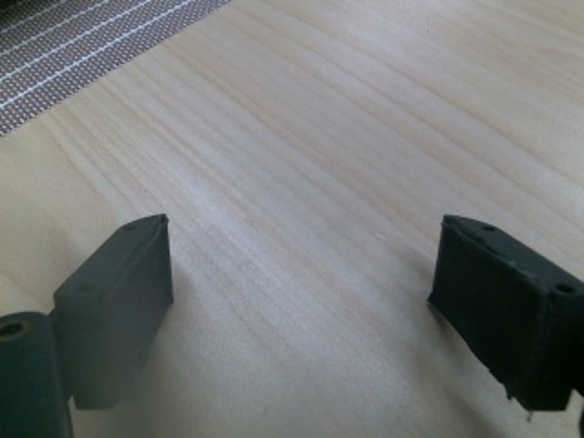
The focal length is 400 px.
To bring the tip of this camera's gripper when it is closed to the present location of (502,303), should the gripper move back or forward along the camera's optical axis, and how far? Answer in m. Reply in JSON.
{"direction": "back", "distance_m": 0.042}

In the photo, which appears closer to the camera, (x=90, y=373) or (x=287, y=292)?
(x=90, y=373)

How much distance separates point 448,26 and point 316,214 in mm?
107

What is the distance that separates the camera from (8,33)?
0.498ft

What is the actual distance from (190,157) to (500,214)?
0.318ft

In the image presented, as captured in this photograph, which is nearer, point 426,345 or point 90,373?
point 90,373

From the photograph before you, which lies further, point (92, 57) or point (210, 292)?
point (92, 57)

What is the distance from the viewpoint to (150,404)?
0.091 metres

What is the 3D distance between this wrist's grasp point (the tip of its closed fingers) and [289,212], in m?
0.010

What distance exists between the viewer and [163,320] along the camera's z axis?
3.92 inches

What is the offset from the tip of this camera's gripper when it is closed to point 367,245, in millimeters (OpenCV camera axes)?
(19, 1, 1)

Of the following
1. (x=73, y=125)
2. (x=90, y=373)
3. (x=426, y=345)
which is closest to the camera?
(x=90, y=373)

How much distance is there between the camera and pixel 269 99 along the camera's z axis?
0.141 meters

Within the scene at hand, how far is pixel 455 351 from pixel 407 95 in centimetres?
8.9

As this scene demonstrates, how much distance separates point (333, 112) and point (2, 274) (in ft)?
0.370

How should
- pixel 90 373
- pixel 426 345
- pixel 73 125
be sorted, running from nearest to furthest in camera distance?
pixel 90 373 < pixel 426 345 < pixel 73 125

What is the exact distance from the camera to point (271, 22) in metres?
0.162

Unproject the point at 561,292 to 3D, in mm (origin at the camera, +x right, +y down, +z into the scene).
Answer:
(41, 11, 63)

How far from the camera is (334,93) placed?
0.470ft

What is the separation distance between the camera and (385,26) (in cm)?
16.4

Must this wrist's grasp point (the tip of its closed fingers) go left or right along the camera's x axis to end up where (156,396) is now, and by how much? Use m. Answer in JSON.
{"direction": "left", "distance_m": 0.034}

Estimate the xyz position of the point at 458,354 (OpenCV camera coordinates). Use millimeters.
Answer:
(41, 34, 101)

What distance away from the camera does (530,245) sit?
0.117m

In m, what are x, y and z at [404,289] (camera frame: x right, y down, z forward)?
(0.030, 0.019, 0.108)

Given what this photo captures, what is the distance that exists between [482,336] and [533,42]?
0.457 ft

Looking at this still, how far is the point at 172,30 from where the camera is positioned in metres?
0.157

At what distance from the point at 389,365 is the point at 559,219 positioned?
0.230ft
